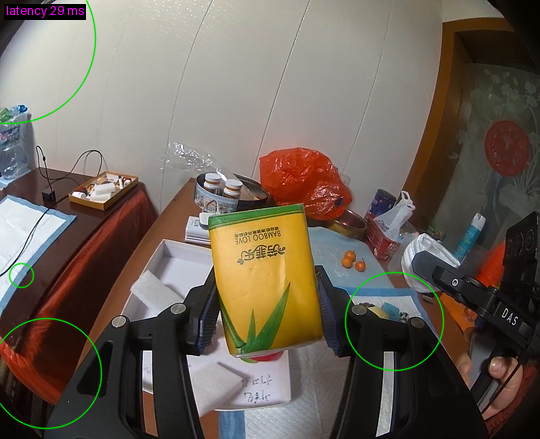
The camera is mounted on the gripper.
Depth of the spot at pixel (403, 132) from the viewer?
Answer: Roughly 799 mm from the viewpoint.
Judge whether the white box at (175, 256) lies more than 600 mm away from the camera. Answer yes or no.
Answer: No.
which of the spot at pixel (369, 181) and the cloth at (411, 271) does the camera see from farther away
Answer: The spot at pixel (369, 181) sits farther back.
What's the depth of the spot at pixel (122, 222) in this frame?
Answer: 618 mm from the camera.
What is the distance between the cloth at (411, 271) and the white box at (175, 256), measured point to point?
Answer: About 428 mm.
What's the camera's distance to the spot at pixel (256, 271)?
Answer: Approximately 93 mm.
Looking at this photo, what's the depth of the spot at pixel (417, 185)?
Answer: That's 834 mm.
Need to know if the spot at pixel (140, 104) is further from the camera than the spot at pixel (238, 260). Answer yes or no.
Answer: Yes.
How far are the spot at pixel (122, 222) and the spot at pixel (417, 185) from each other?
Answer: Looks like 1306 mm.
